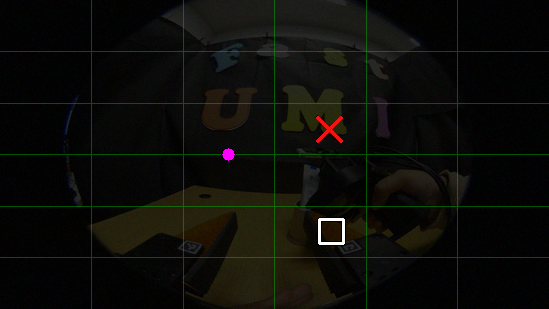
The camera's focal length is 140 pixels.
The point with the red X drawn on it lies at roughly sixty-four centimetres from the camera.
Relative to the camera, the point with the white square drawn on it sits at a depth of ten centimetres.
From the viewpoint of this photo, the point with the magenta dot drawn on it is sixty centimetres away.
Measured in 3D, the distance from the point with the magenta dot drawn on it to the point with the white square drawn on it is fifty-eight centimetres.
